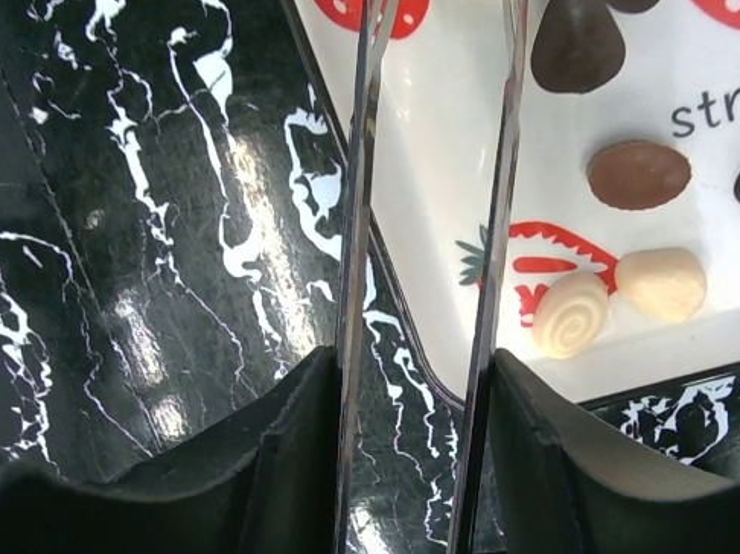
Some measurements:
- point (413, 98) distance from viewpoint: 9.0 inches
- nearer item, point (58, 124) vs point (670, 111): Point (670, 111)
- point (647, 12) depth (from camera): 8.1 inches
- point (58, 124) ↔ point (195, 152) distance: 2.4 inches
